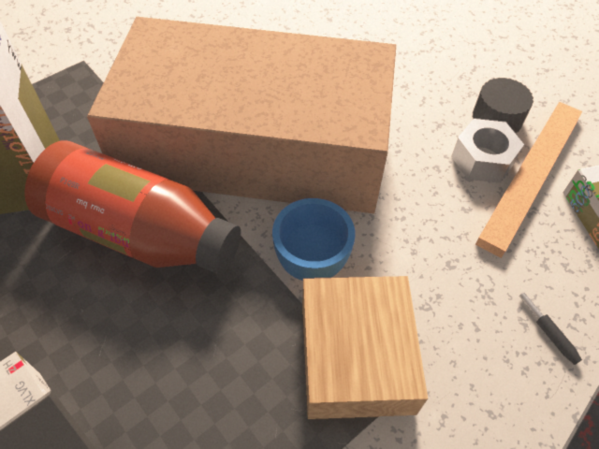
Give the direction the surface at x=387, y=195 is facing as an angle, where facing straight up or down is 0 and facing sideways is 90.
0 degrees.
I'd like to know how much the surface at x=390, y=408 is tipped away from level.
90 degrees.
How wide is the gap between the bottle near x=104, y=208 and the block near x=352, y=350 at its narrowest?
4.7 cm.
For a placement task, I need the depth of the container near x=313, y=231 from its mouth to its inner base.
2.1 cm.
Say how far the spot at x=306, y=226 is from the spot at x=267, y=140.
6.7 cm.
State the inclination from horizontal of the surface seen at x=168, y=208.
27 degrees.
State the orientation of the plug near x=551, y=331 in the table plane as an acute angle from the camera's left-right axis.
62 degrees.
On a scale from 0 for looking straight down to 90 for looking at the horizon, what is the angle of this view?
34 degrees.
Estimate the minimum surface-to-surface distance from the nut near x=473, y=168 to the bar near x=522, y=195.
0.5 cm.
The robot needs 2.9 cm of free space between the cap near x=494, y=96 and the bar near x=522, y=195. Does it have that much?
Nope.
